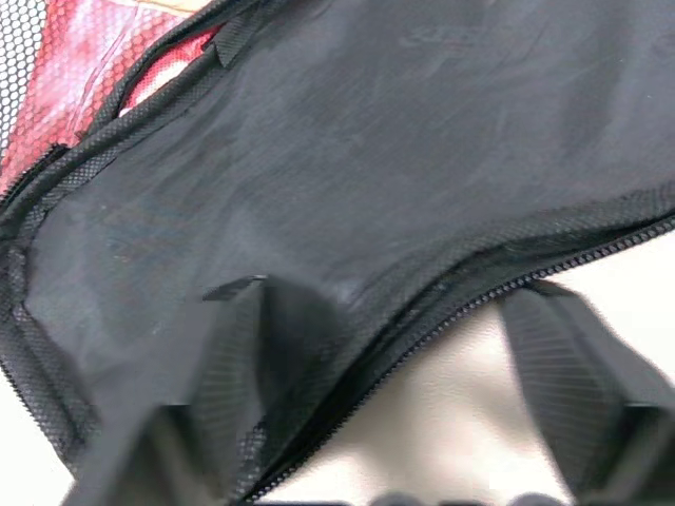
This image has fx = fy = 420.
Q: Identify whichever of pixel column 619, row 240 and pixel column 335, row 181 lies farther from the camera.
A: Pixel column 335, row 181 is farther.
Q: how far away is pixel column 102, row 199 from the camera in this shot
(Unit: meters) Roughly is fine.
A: 0.14 meters from the camera.
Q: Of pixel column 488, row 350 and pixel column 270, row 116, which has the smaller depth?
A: It looks like pixel column 488, row 350 is nearer.
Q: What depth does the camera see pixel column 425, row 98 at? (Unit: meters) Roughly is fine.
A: Approximately 0.13 meters.
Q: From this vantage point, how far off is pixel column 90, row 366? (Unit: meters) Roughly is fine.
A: Close to 0.13 meters.
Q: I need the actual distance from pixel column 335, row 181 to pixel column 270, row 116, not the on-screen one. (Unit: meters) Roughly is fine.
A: approx 0.03 meters
